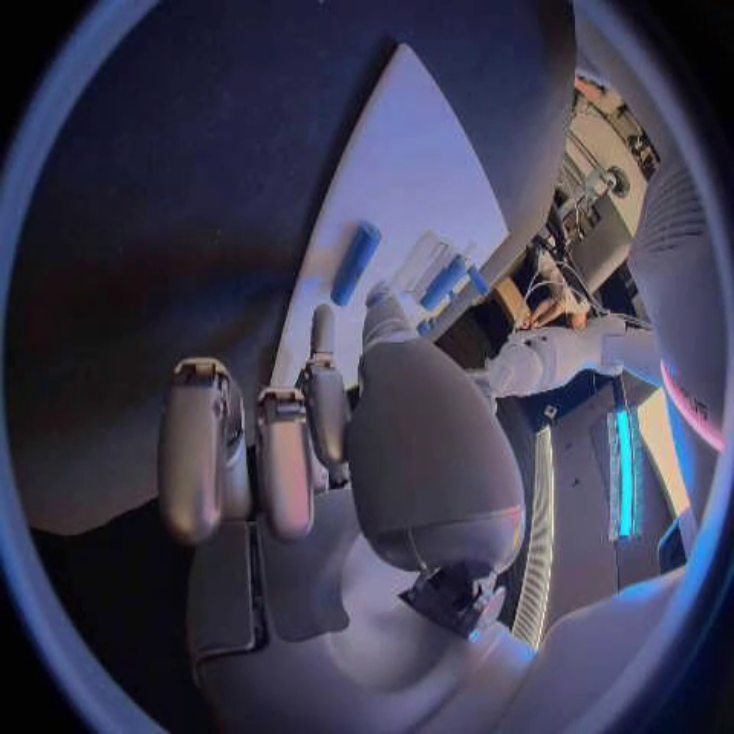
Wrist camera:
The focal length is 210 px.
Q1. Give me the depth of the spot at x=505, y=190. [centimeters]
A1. 17.6

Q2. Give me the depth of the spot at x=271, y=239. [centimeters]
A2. 9.1

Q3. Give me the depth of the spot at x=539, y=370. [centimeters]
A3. 33.5

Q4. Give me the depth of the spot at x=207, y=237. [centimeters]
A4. 6.8

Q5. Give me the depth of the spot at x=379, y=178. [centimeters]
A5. 9.7

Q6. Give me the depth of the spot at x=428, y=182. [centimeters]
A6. 11.7

